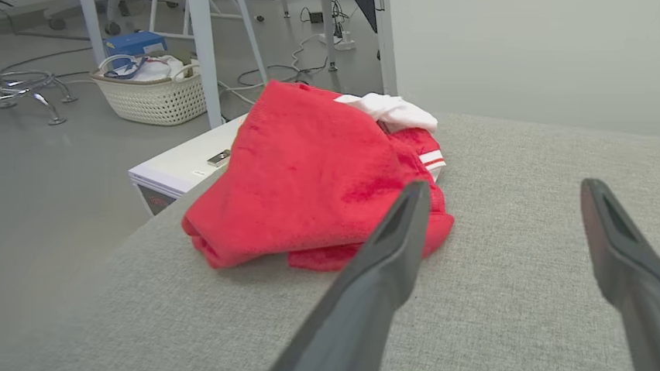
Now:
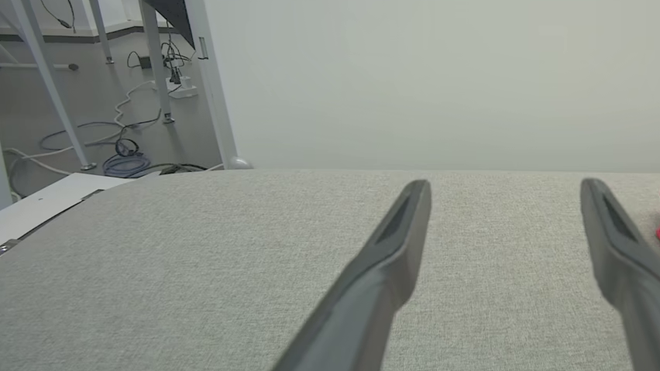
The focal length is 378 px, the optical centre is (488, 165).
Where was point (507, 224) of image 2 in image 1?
out of view
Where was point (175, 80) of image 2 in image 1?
[338, 34]
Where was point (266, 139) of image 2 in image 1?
[423, 87]
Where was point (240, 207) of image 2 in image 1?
hidden
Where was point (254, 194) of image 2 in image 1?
hidden
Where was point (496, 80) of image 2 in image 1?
[654, 43]
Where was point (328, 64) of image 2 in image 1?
[486, 19]
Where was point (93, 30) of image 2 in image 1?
out of view
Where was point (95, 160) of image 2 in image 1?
hidden
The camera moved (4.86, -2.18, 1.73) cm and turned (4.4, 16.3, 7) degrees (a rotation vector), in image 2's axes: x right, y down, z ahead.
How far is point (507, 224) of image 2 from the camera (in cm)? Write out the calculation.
Match in image 1: out of view, so can't triangulate
Depth ≈ 36.5 cm
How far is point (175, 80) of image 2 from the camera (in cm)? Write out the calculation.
Match in image 1: (338, 34)
Lens distortion: too large to triangulate
Depth ≈ 165.0 cm
